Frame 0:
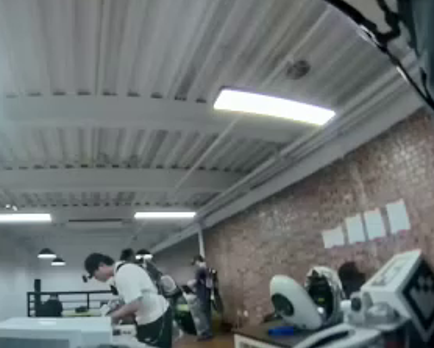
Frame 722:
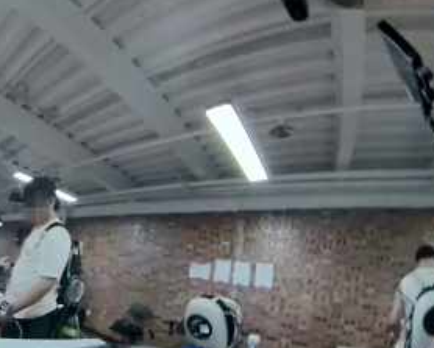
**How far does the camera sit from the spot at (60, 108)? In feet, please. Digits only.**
7.4

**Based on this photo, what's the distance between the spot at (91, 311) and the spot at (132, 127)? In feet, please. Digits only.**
9.9

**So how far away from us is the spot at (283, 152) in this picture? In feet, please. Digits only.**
10.1

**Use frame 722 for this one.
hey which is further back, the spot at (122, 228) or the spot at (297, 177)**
spot at (122, 228)

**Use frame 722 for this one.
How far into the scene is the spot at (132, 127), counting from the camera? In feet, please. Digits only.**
8.8

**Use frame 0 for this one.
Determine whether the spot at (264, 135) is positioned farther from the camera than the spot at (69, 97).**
yes

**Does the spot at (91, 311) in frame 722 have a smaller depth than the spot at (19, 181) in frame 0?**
no

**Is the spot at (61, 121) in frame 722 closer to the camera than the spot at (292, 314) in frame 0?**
no

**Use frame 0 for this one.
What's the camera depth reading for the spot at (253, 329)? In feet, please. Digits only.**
4.6

